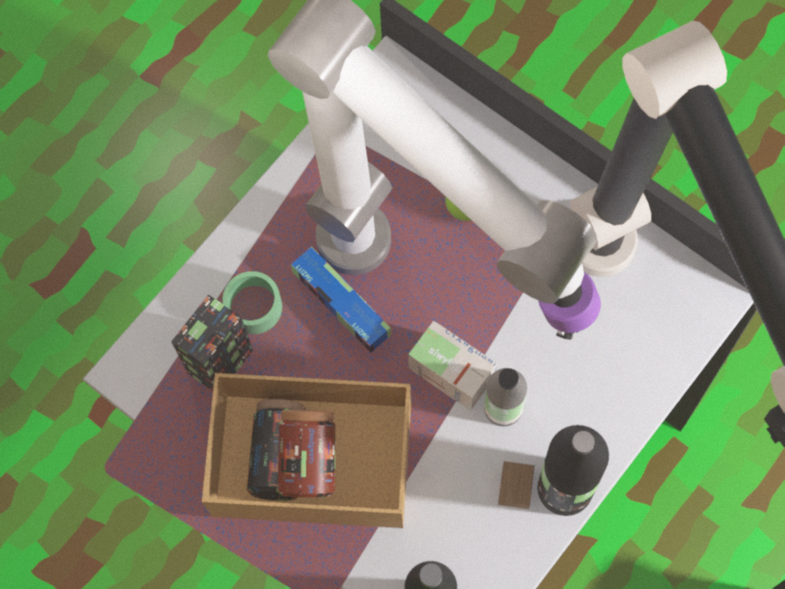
Q: Tell me the distance from the viewpoint to the point at (452, 309). Give it in centimeters. Roughly is fine.
A: 260
Q: Tell me the distance from the viewpoint to the bottle seen at (505, 397). Give it in centimeters. Roughly is fine.
A: 240
Q: Tell me the distance from the viewpoint to the point at (714, 331). Give it in centimeters. Roughly is fine.
A: 258
Q: Tell me the distance from the viewpoint to the box seen at (451, 365). Give it in centimeters. Roughly is fine.
A: 249
Q: Tell me the distance from the viewpoint to the point at (167, 141). Give it in centimeters. Roughly is fine.
A: 369
